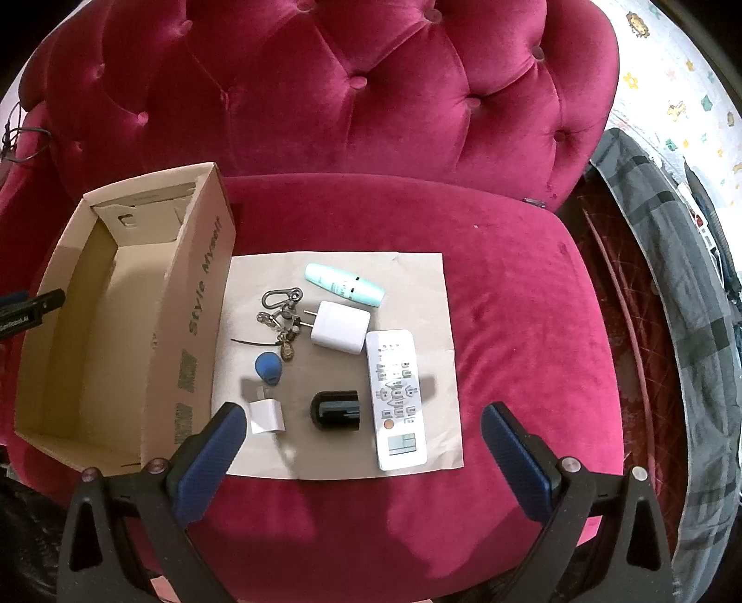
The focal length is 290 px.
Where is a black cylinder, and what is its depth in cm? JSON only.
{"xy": [333, 409], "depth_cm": 23.8}
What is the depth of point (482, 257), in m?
0.358
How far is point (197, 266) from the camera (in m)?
0.220
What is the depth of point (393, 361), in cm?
26.9
